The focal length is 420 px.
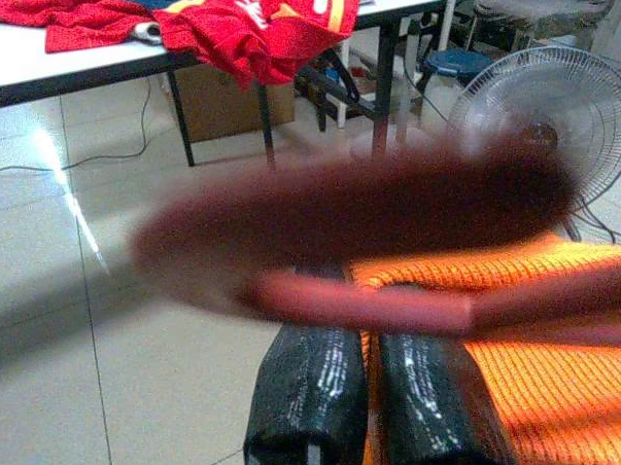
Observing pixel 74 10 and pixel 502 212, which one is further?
pixel 74 10

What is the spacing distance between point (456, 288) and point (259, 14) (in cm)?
61.7

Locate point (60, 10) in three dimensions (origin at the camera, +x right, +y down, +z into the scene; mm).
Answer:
(-370, -328, 613)

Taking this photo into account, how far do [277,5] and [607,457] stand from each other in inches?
25.28

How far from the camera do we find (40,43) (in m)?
0.558

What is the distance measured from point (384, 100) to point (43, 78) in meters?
0.594

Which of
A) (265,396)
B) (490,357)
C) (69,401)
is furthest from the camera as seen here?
(69,401)

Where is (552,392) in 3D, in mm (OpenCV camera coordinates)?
(48, 32, 81)

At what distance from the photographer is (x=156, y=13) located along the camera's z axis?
1.792ft

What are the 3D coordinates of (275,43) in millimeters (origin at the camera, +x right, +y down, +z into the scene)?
(-50, -270, 588)

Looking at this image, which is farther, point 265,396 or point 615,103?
point 615,103

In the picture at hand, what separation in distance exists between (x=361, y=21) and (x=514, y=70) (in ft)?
1.873

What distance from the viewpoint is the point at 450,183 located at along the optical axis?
0.062 meters

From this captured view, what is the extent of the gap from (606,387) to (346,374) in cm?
5.7

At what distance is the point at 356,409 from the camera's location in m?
0.061

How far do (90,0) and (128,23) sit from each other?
0.114m

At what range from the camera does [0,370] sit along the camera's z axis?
0.903 metres

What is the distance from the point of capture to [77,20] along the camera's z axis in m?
0.592

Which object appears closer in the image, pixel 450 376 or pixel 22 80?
pixel 450 376

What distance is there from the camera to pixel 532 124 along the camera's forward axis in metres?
1.064

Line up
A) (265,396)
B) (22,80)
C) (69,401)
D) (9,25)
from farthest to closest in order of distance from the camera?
(69,401)
(9,25)
(22,80)
(265,396)

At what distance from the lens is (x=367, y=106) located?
0.892 m

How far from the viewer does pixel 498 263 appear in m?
0.087
